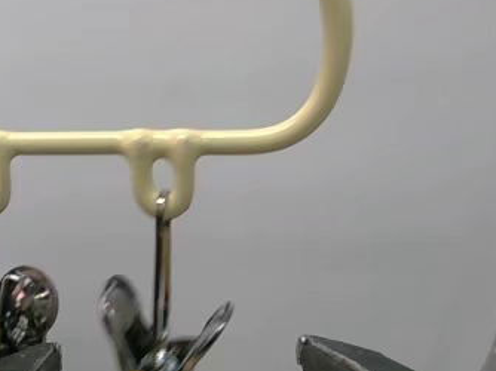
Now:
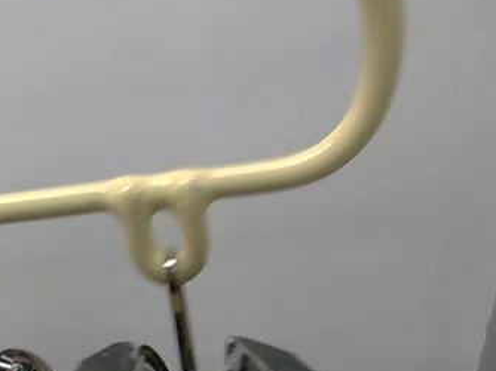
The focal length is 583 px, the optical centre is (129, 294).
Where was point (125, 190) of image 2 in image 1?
moved
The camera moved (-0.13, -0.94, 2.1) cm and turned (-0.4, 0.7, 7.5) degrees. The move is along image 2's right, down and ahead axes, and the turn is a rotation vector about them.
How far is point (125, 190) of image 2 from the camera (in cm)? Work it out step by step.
Same point in image 1: it moved, so can't triangulate
Depth by eye ≈ 10.4 cm
